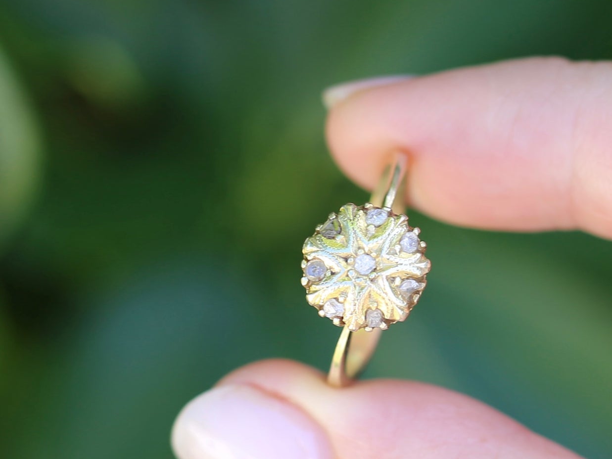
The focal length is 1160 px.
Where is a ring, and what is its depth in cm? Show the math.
Position in the image: (365, 270)
Endpoints: (337, 386), (398, 152)
Size in the image = sqrt((398 - 337)**2 + (386 - 152)**2) = 242 px
Actual size ~ 2.0 cm
Distance from the camera = focal length * actual size / size in the image = 1160 * 2.0 / 242 = 9.6 cm
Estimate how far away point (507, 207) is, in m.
0.117
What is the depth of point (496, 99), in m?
0.111
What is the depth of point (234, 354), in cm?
13.6
